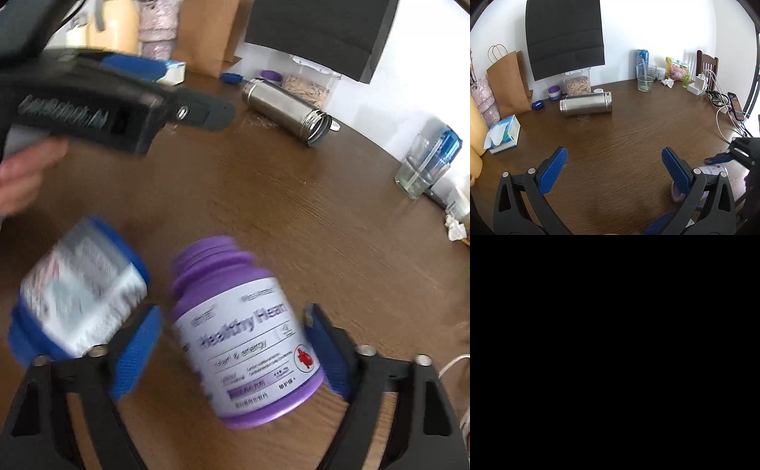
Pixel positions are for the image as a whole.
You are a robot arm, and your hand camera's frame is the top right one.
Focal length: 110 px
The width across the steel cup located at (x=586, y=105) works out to 0.061 m.
